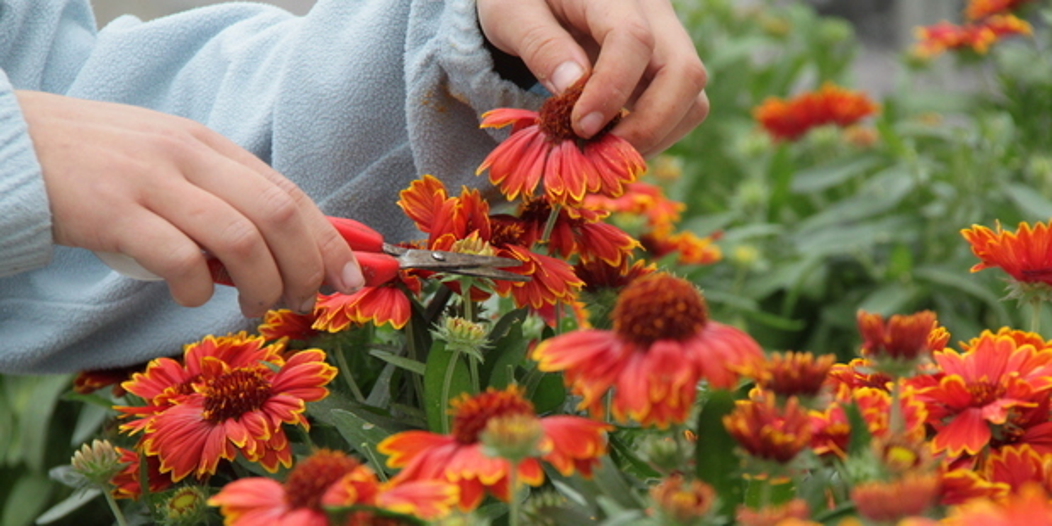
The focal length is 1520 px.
**Question:** Identify the one closer to the camera: the pruning shears or the flower center disc near [659, 309].
**Answer:** The flower center disc.

**Question:** What's the span of the pruning shears along its longest direction? Roughly is fine.
**Answer:** 18 cm.

**Question:** Sanity check: how long is the orange flower near [650, 353] really? Roughly is fine.
**Answer:** 7 cm.

**Question:** Compute the real length of the flower center disc near [659, 309]. Roughly is fine.
**Answer:** 3 cm.

